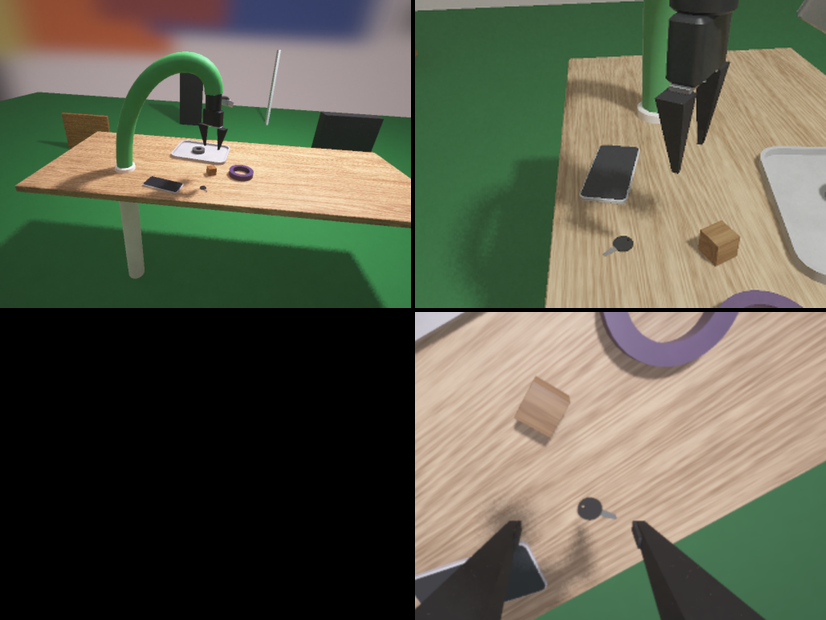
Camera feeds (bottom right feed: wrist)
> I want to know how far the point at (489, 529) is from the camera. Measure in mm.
About 338mm from the camera.
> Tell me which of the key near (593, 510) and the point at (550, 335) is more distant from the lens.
Farther: the key near (593, 510)
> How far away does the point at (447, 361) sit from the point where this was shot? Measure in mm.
I'd say 268mm.
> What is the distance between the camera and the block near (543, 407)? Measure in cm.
I'd estimate 26.6cm.
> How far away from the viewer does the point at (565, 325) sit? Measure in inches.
The camera is 11.0in from the point at (565, 325).
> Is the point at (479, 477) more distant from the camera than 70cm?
No
